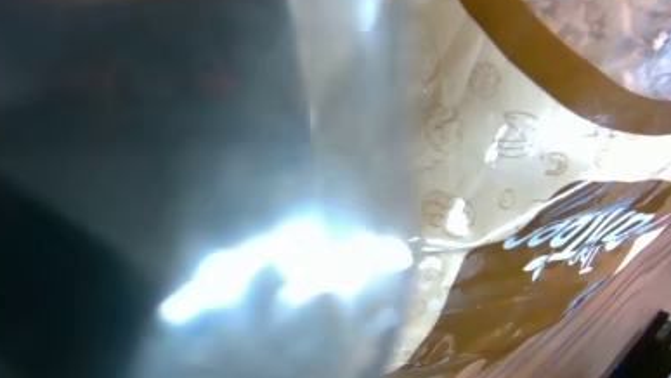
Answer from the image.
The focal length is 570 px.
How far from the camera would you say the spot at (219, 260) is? 73 mm.
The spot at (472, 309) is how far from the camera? 102 mm.
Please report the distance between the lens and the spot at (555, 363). 236 mm.
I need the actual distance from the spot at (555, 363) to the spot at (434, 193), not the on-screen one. 181 mm.
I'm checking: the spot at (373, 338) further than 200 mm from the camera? No.
